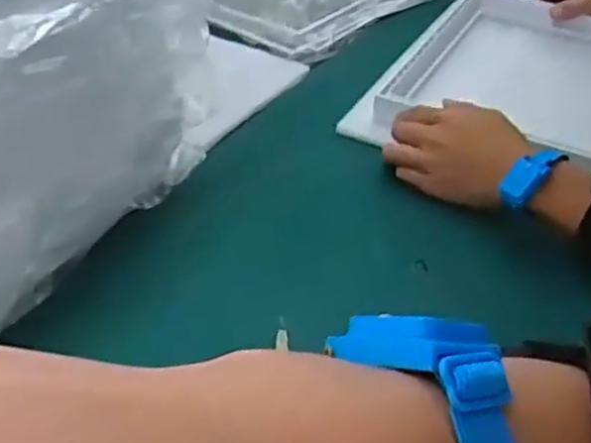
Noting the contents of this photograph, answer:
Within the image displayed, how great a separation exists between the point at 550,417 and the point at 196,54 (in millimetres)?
456

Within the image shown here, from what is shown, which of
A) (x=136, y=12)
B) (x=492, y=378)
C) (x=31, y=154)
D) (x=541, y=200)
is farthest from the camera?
(x=541, y=200)

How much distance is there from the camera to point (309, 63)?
82.9 cm

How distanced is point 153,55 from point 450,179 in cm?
25.3

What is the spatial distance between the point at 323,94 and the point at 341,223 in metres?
0.18

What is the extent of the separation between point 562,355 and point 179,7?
1.360 ft

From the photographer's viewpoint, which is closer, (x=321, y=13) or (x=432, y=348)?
(x=432, y=348)

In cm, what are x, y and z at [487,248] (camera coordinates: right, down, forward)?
(14.8, 2.1, 57.9)

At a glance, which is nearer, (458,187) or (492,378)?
(492,378)

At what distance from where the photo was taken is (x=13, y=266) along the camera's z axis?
472mm

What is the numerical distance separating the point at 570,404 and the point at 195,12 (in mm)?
443

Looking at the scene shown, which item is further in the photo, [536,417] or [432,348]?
[536,417]

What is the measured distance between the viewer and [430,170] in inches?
24.96

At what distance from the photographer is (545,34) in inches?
33.68

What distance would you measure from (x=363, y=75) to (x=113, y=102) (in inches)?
13.38

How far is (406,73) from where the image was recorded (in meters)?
0.74

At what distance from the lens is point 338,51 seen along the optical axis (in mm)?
843

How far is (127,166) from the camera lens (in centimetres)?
56.1

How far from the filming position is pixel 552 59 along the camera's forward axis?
2.749 ft

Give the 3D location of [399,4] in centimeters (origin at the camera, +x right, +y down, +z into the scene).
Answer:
(12.4, -26.0, 91.3)

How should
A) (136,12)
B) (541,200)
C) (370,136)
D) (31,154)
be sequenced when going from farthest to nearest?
(370,136), (541,200), (136,12), (31,154)

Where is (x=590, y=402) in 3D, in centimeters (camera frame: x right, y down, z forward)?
(8.0, 4.9, 20.1)

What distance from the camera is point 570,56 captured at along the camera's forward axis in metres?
0.83
